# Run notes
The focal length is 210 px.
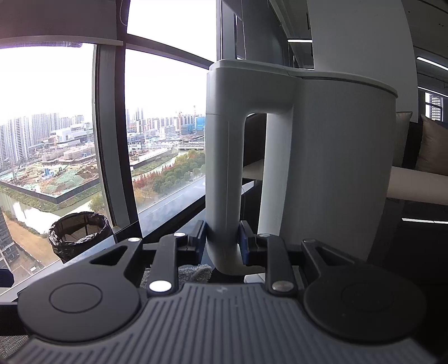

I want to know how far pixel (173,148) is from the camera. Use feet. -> roughly 5.4 feet
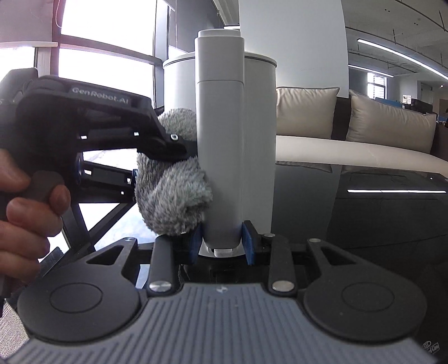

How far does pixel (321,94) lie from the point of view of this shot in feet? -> roughly 4.1 feet
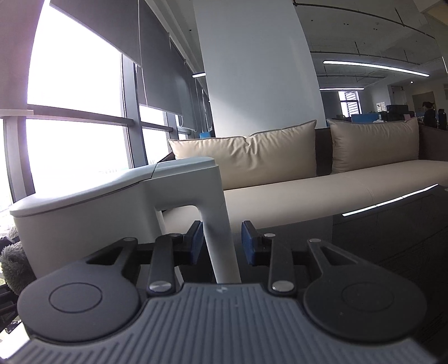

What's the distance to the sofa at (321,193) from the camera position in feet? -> roughly 3.0 feet
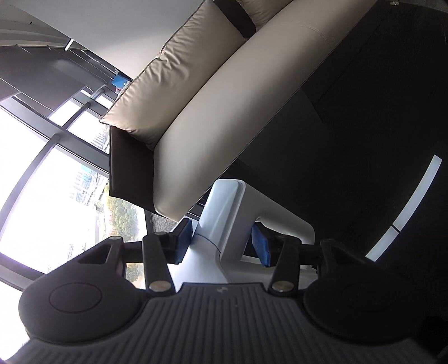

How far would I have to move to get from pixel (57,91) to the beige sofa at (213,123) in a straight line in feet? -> roughly 9.9 feet
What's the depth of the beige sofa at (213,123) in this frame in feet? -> roughly 2.8 feet
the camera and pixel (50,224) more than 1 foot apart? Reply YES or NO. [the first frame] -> YES
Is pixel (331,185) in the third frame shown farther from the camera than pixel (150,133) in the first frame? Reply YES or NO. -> NO
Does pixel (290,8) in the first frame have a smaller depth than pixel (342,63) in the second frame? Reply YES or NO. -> NO
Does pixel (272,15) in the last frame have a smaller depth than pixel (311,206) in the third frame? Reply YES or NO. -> NO
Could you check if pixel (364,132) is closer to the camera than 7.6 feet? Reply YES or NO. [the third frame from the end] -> YES
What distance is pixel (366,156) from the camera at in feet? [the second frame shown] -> roughly 3.0 feet
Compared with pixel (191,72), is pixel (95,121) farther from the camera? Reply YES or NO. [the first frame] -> NO
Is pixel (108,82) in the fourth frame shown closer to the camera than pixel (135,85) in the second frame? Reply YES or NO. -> NO
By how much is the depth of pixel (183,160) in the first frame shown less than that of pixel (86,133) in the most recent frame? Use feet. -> 1.7 feet
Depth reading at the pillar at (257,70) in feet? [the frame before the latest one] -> roughly 6.2 feet
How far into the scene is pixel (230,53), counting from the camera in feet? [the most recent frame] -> roughly 3.7 feet
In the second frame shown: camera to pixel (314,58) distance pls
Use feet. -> roughly 5.6 feet
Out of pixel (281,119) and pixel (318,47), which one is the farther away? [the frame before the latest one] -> pixel (318,47)
